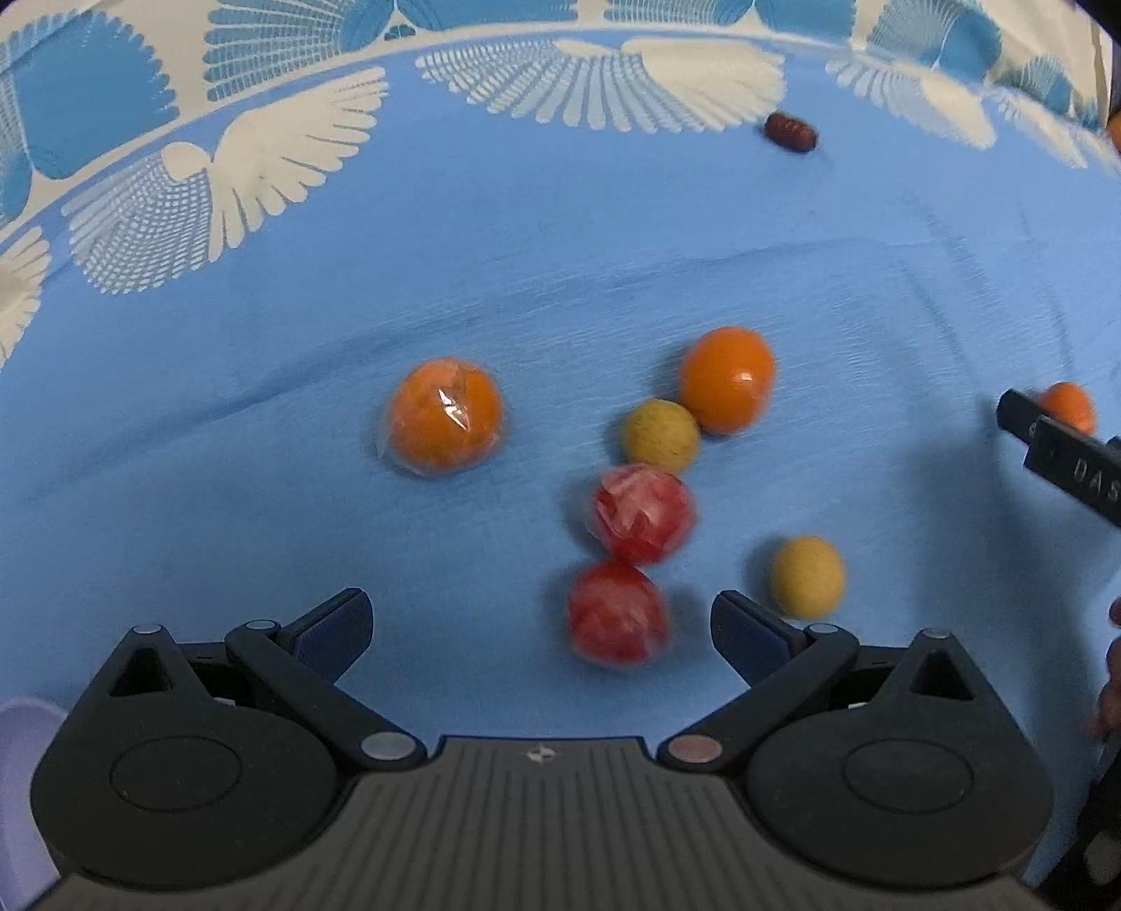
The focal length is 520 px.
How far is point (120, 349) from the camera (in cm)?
21.2
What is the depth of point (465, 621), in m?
0.160
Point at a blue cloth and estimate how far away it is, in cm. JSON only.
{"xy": [209, 434], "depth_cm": 19.0}
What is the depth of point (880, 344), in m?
0.193
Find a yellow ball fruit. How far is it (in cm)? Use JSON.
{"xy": [658, 437], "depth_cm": 16.5}
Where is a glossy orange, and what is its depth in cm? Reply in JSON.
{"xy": [729, 378], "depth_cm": 16.3}
